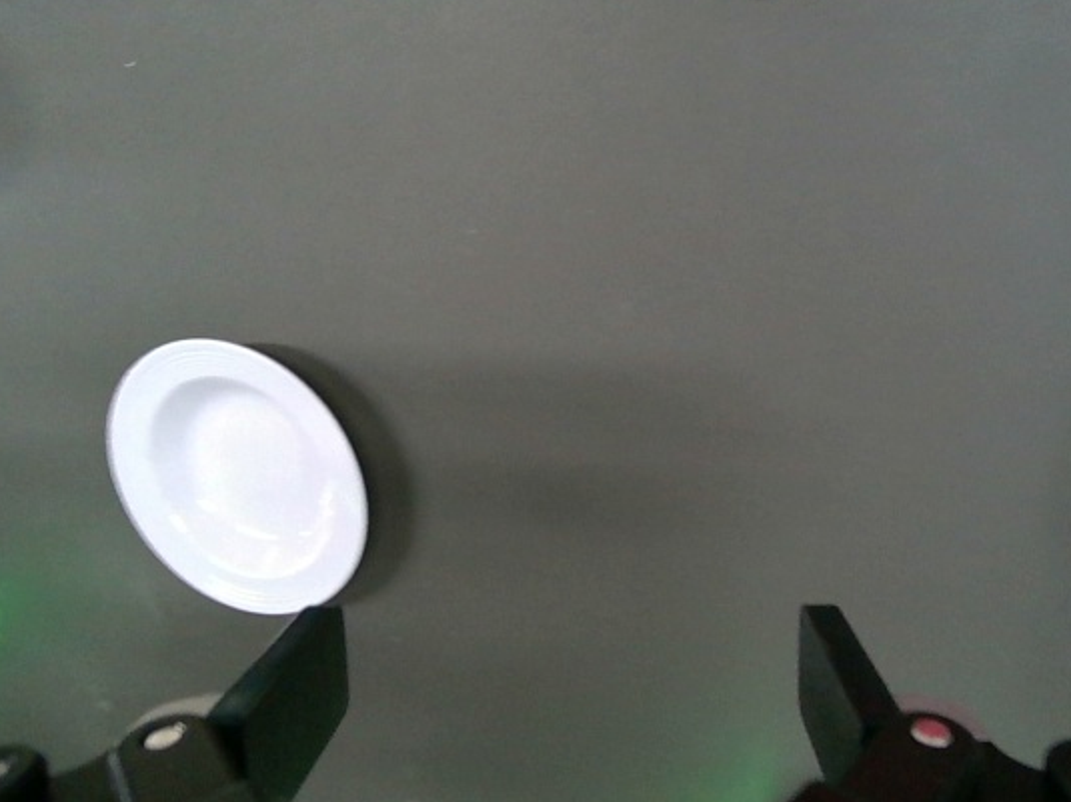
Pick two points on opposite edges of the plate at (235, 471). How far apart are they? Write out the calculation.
True size ≈ 22.4 cm
Opposite edges: (130, 369), (344, 583)
Size in pixels = sqrt((344 - 130)^2 + (583 - 369)^2) = 303 px
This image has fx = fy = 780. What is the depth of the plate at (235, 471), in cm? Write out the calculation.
Distance from the camera = focal length * true size / size in pixels = 780 * 22.4 / 303 = 57.7 cm
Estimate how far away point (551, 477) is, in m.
0.533
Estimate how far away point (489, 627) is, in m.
0.588
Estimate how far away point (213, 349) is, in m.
0.537
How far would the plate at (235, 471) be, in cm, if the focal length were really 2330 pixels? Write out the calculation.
Distance from the camera = focal length * true size / size in pixels = 2330 * 22.4 / 303 = 172.3 cm
